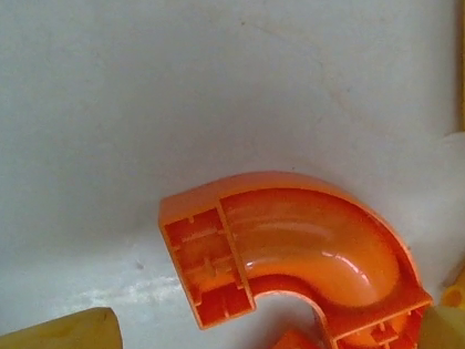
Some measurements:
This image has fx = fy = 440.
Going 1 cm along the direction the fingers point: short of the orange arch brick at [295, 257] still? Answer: Yes
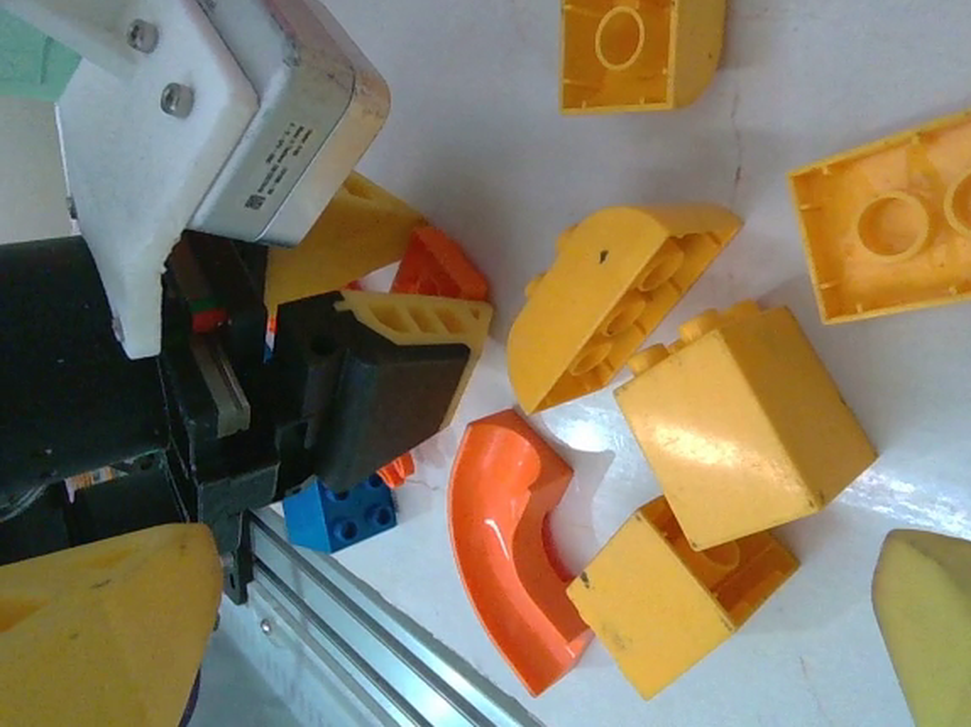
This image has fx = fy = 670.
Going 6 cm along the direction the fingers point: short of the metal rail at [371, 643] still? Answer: Yes
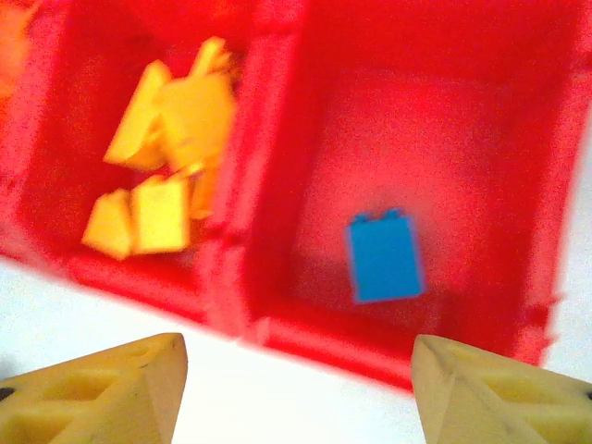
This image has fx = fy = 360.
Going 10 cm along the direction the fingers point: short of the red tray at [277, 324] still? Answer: No
